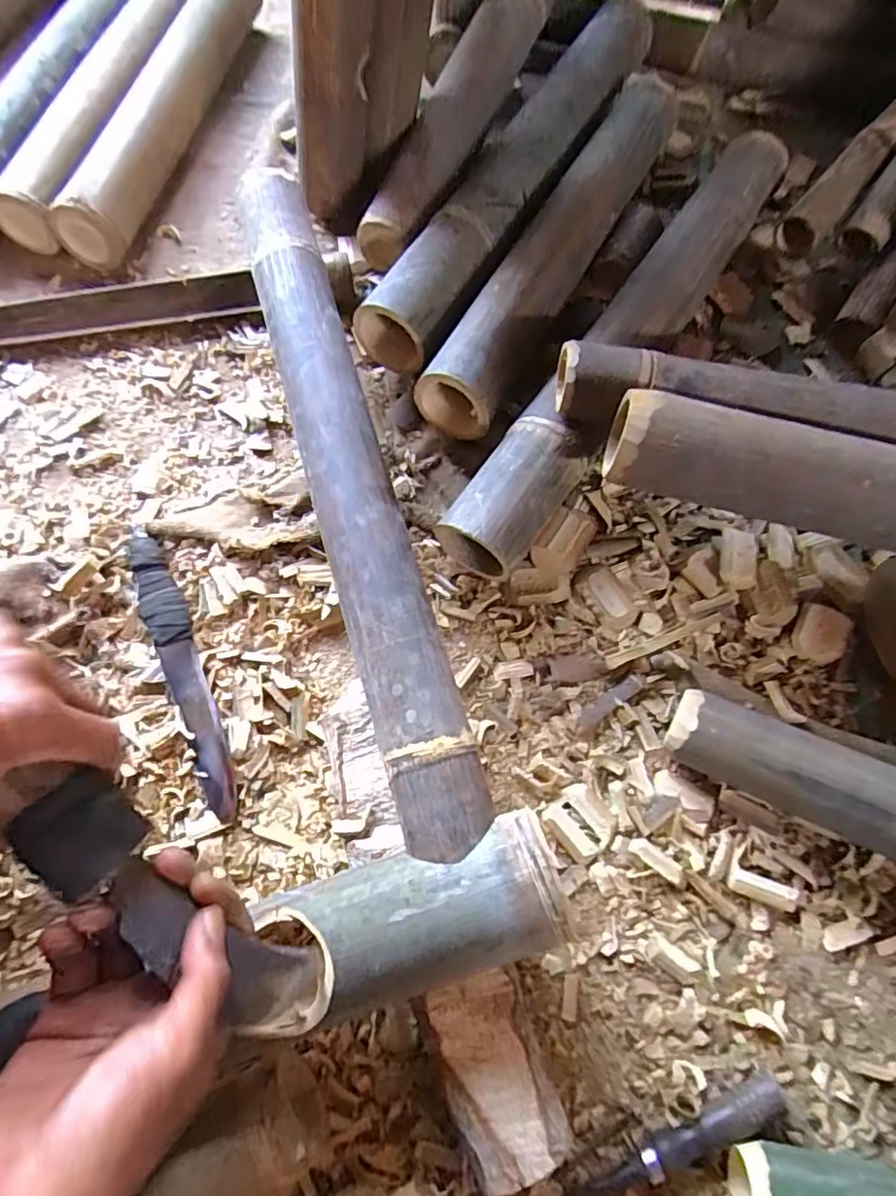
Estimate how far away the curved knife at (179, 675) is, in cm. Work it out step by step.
Edge pixels: (135, 531), (236, 815)
Real size across the view ≈ 26.1 cm
Apparent size = √((236 − 135)² + (815 − 531)²) = 301 px
Focal length ≈ 590 px
Depth = focal length × real size / apparent size = 590 × 26.1 / 301 = 51.2 cm
